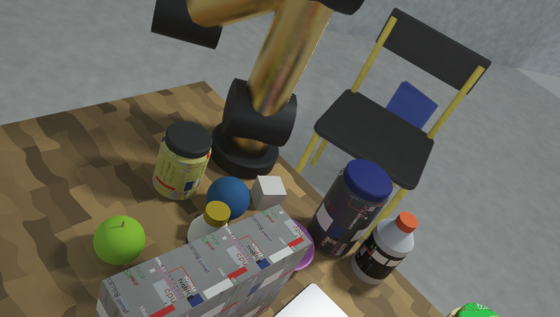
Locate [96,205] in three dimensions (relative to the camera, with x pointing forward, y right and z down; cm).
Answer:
(63.8, -25.9, 6.6)

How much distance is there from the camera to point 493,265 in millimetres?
2194

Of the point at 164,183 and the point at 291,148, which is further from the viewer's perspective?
the point at 291,148

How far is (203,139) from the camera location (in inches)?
25.71

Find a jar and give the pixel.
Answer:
[182, 160]

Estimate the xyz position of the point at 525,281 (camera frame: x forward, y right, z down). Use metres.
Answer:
(2.189, 1.191, 0.598)

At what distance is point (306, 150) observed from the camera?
1756 millimetres

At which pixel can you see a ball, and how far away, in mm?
(230,195), 657 mm

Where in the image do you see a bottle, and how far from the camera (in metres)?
(384,248), 0.660 metres

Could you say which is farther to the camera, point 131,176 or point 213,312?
point 131,176

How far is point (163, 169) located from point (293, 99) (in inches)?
9.37

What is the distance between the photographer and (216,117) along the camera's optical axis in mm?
875

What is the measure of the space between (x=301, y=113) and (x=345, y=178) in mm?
1933

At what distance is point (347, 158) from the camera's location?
7.880 feet

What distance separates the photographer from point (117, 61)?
2.309 metres

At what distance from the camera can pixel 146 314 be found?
38.8 cm

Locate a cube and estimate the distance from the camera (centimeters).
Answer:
(267, 192), 71.7 centimeters

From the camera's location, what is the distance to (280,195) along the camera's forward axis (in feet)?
2.379

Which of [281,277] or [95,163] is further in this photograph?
[95,163]

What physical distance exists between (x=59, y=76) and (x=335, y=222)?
183.7 cm

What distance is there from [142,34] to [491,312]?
7.966 ft
